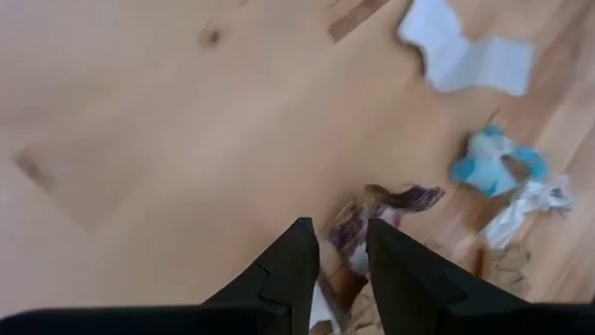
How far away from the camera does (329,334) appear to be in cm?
17.9

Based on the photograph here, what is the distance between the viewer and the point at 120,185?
0.495 ft

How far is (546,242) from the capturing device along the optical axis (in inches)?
11.99

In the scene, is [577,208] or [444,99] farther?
[577,208]

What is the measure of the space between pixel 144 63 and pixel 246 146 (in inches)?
2.29

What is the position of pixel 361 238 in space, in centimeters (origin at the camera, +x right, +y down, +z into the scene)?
(3.6, 4.0, 19.2)

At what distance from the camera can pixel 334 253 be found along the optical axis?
20.0 cm

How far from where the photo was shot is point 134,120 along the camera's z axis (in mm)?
153

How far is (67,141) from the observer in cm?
14.2

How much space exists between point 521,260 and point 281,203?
0.22 m

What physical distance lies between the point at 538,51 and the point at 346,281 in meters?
0.27

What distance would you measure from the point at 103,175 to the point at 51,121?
28 millimetres

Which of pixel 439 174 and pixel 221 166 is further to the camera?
pixel 439 174

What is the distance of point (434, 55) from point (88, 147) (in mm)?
210

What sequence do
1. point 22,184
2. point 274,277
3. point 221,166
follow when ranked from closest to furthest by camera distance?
point 274,277, point 22,184, point 221,166

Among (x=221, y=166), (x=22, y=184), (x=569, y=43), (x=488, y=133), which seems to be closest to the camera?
(x=22, y=184)

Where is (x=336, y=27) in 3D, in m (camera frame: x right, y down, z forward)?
(0.023, -0.081, 0.200)

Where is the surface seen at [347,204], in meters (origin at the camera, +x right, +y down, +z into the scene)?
(0.029, 0.021, 0.201)

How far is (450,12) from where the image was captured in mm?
242

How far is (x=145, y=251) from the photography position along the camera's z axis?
155 mm

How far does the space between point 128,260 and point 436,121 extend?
20.3 cm

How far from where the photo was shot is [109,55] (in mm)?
149

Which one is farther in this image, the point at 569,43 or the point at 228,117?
the point at 569,43
